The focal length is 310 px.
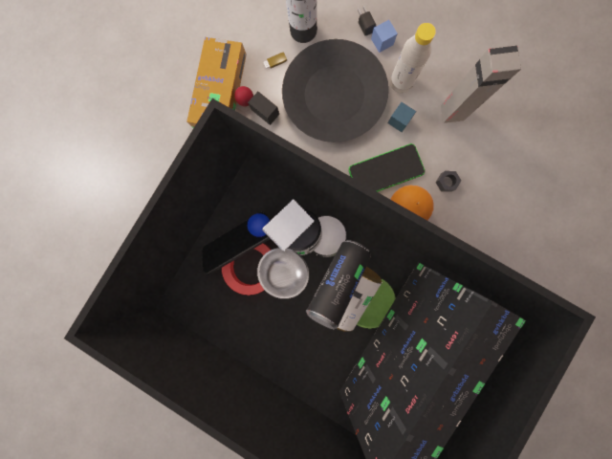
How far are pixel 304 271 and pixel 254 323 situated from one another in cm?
17.8

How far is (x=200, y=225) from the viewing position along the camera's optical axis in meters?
0.631

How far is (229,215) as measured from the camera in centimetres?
65.5

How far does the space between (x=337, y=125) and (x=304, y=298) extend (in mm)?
369

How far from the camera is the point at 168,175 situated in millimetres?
443

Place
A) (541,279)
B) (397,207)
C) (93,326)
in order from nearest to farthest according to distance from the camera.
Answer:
(397,207) < (93,326) < (541,279)

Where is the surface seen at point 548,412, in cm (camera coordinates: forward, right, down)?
(60.5, 47.4, 35.8)

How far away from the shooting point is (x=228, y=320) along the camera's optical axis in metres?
0.641

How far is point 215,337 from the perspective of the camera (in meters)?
0.640

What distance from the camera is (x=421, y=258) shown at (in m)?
0.632

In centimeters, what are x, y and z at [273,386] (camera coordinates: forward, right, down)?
(61.2, -6.5, 31.1)

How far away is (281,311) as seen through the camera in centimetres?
63.8

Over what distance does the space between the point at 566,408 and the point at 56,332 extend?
104.9 centimetres

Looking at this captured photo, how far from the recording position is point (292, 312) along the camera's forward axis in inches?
25.06

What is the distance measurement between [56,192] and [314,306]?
0.632m

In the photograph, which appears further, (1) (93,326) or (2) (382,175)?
(2) (382,175)

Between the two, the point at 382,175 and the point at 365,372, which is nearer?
the point at 365,372
